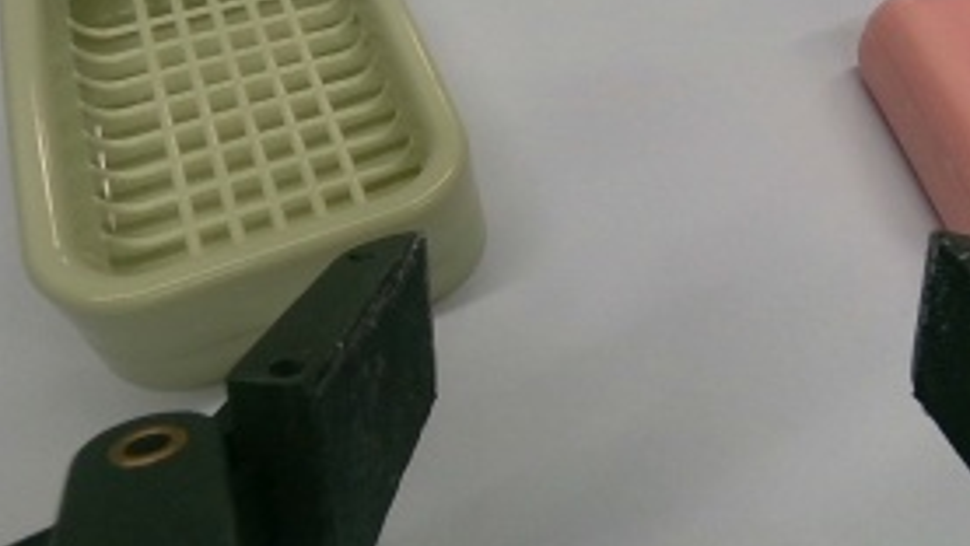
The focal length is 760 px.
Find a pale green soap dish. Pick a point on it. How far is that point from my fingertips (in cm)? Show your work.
Where the fingertips would meet: at (660, 288), depth ≈ 11.4 cm
Pale green soap dish: at (236, 131), depth ≈ 18.0 cm
Ahead = object depth - fingertip depth = 18.0 - 11.4 = 6.6 cm
Right of the fingertips ≈ -9.5 cm
Down from the fingertips ≈ -3.3 cm
Straight-line distance = √(ahead² + right² + down²) = √(6.6² + (-9.5)² + (-3.3)²) = 12.0 cm
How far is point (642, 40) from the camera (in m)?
0.226
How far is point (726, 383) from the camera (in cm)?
16.7
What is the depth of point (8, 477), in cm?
14.4
